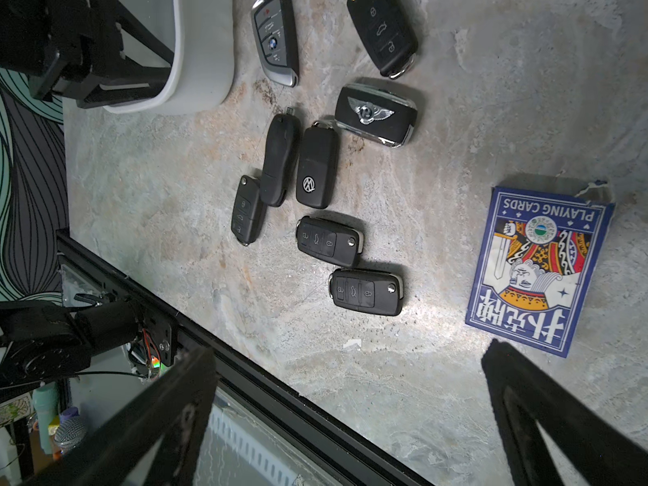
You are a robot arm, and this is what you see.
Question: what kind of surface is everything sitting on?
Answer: a grey, stone-look tabletop

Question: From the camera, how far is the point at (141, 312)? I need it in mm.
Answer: 431

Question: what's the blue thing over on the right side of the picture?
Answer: a box of playing cards

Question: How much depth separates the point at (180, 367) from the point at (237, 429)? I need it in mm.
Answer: 279

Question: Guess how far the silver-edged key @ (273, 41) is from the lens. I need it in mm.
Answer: 250

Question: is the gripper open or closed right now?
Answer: the gripper is open, with its two fingers spread apart.

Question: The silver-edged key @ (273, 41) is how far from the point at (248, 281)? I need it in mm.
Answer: 221

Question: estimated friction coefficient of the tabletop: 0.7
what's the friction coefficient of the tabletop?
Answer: the tabletop's friction coefficient is estimated at 0.7.

